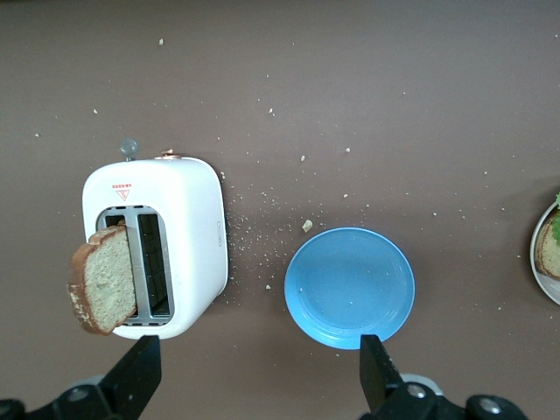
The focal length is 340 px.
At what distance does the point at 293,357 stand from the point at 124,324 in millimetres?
287

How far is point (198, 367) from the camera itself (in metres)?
0.602

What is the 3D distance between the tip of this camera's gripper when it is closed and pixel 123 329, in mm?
327

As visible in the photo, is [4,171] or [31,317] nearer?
[4,171]

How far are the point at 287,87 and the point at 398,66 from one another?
16.2cm

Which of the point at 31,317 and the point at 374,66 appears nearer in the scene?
the point at 374,66

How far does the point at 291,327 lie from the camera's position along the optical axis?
1.862 ft

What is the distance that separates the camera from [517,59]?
463 millimetres

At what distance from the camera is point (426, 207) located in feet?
1.673

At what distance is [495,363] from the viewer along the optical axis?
0.537m

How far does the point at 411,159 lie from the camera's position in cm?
50.1

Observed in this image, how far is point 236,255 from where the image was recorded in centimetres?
55.7

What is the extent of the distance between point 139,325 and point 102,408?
1.158 ft

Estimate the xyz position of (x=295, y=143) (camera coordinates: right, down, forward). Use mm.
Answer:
(19, -108, 517)

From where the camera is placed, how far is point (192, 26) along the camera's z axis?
50.6 centimetres

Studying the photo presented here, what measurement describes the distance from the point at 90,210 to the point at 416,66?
0.472 m

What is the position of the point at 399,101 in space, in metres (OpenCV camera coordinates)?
(0.169, -0.163, 0.490)

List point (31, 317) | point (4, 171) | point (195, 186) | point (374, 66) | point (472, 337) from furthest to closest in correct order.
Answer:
point (31, 317), point (4, 171), point (472, 337), point (374, 66), point (195, 186)

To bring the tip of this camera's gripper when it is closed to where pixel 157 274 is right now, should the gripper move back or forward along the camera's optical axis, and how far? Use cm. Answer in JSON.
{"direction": "forward", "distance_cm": 27.1}

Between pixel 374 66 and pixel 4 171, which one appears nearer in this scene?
pixel 374 66

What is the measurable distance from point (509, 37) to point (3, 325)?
96.6 cm

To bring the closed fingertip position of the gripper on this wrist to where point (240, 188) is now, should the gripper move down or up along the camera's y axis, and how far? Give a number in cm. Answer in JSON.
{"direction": "up", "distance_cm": 10.2}

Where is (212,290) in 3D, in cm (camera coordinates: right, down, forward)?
(-10.1, 10.9, 48.1)

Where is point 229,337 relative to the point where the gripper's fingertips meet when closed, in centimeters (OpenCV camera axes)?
(-8.2, 15.1, 42.0)

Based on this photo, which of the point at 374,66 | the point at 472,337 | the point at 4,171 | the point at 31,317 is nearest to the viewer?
the point at 374,66

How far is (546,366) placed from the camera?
528 mm

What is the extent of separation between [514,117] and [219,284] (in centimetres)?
49.2
